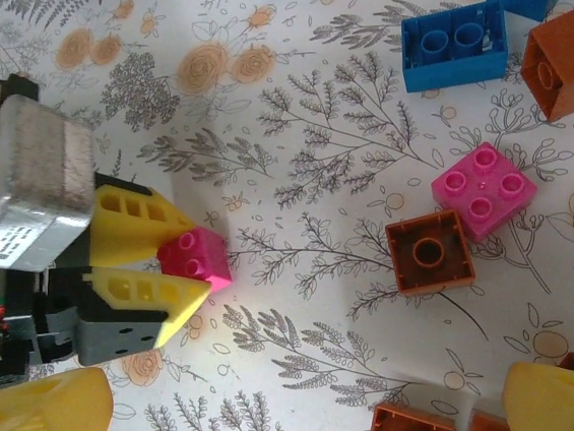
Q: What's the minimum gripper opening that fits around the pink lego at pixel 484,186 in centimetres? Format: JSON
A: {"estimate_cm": 3.1}
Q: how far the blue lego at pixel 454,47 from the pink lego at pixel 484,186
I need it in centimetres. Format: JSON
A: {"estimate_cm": 7.6}
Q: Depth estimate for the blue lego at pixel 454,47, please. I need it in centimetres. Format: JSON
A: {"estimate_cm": 19.6}
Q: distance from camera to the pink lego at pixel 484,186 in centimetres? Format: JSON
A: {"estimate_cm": 17.2}
